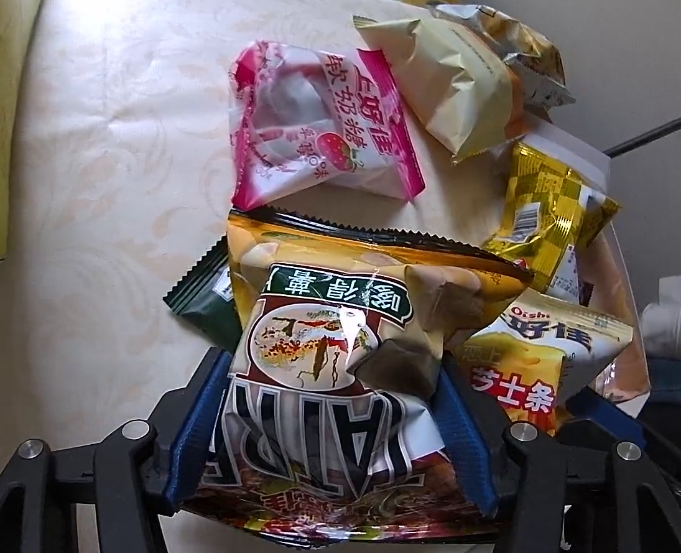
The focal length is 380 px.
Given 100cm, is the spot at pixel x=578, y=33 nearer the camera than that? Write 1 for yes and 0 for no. 1
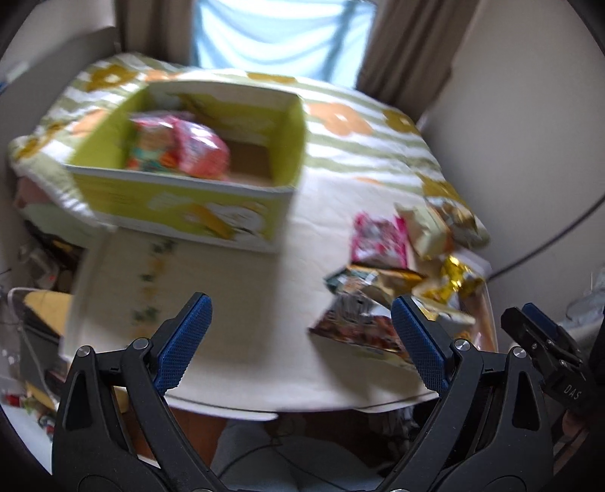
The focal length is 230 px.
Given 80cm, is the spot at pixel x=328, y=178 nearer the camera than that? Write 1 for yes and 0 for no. 1
